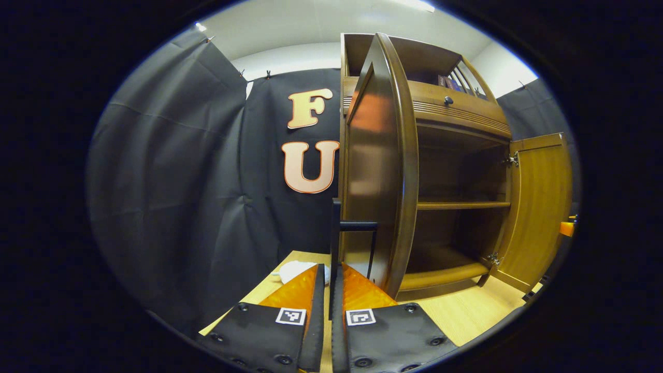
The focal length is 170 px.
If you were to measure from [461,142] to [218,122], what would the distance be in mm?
1095

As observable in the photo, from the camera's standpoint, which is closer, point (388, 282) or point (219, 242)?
point (388, 282)

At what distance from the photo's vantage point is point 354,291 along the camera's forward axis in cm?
8.3

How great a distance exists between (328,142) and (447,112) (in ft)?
1.889

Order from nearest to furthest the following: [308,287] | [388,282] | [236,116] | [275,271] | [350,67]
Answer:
[308,287]
[388,282]
[275,271]
[350,67]
[236,116]

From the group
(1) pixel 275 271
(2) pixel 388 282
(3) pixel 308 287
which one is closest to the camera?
(3) pixel 308 287

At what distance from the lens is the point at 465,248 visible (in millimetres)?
501

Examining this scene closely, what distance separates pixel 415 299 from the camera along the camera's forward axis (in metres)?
0.394

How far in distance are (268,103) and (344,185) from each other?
0.912m

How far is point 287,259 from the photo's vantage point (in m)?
0.712

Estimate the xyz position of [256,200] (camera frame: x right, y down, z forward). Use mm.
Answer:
(-430, 79, 895)

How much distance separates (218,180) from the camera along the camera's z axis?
70.6 cm

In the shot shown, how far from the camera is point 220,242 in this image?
0.670 metres

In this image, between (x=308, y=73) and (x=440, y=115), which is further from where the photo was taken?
(x=308, y=73)

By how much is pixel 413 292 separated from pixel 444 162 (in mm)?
613

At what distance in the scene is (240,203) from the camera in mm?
817

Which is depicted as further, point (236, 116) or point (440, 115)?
point (236, 116)

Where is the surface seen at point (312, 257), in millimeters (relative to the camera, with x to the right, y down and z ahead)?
(-93, 395, 767)

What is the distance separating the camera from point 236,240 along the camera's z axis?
760 mm

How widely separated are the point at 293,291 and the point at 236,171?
0.897 m

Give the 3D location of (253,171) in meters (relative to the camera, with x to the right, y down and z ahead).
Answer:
(-0.443, -0.112, 0.878)

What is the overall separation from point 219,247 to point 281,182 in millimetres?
539

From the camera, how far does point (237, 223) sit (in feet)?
2.573
